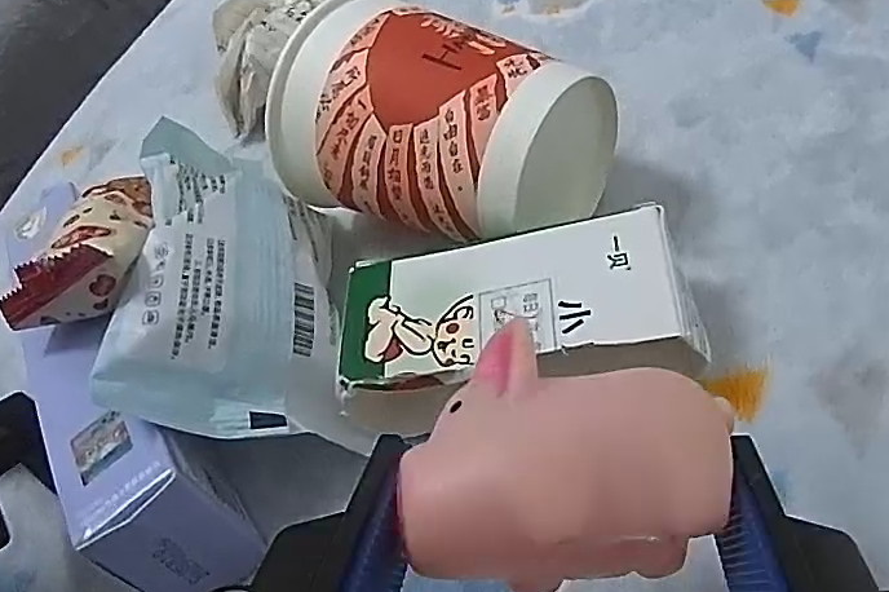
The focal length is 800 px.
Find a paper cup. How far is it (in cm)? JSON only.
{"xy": [418, 118], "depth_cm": 19.6}
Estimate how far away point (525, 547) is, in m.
0.097
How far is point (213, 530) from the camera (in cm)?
16.3
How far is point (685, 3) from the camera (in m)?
0.302
